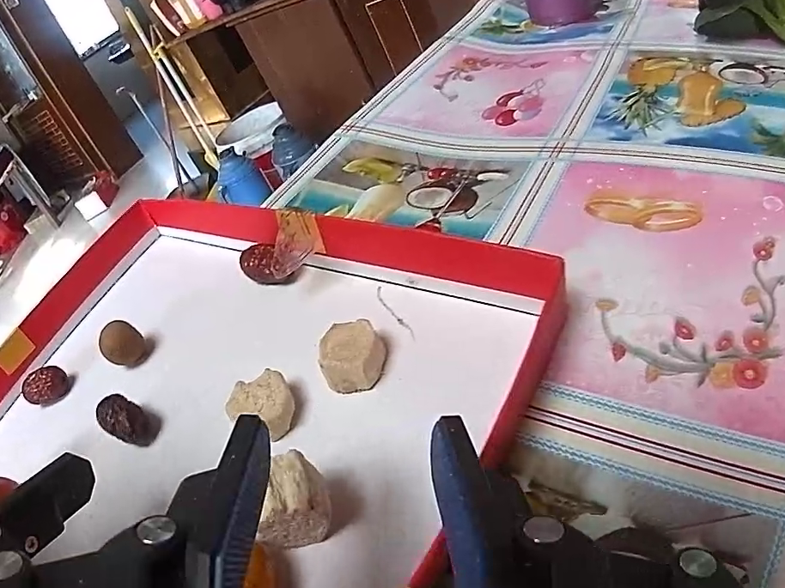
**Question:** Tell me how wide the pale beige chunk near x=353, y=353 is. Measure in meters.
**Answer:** 0.024 m wide.

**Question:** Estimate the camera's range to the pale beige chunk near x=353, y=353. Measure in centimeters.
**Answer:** About 18.3 cm.

